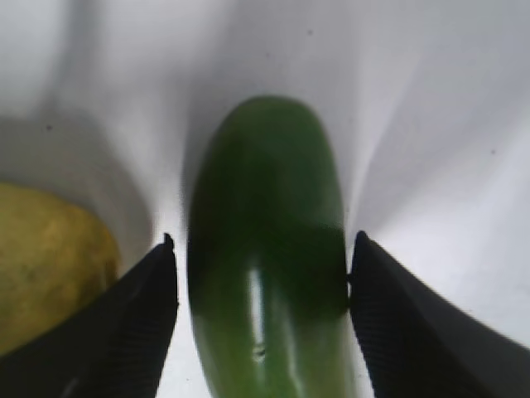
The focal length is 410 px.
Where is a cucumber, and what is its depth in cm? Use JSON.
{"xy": [266, 206], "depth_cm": 10.8}
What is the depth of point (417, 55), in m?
0.112
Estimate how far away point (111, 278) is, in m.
0.119
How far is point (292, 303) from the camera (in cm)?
10.8
